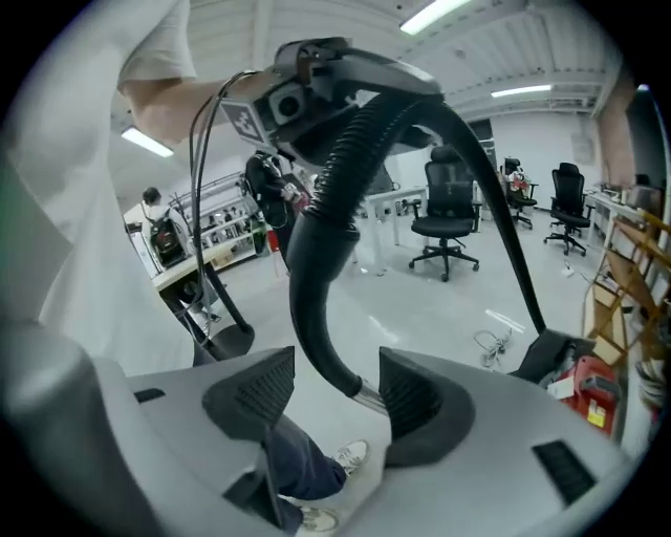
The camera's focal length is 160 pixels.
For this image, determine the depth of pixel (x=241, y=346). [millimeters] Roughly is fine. 1079 millimetres
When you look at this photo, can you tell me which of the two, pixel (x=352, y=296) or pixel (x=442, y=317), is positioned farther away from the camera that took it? pixel (x=352, y=296)
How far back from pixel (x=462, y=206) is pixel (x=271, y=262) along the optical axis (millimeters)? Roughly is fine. 1612 millimetres
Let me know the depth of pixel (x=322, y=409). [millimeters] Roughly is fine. 623 millimetres
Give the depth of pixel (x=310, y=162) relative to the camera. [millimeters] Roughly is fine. 130 millimetres
